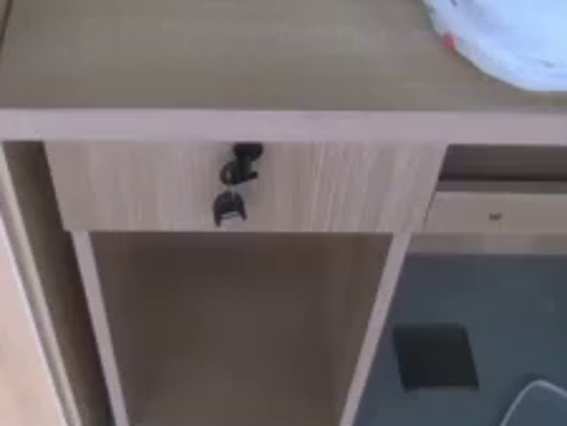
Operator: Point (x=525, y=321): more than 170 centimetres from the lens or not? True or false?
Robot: false
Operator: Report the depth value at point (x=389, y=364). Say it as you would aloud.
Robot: one hundred twenty-four centimetres
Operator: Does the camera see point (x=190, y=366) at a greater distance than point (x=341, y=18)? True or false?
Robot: true
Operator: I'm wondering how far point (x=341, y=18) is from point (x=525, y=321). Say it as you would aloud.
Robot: eighty-one centimetres
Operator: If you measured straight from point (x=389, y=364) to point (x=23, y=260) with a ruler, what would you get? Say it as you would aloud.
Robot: seventy centimetres
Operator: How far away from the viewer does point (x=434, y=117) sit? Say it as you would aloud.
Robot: fifty-nine centimetres
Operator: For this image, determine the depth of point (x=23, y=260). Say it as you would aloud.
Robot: sixty-eight centimetres
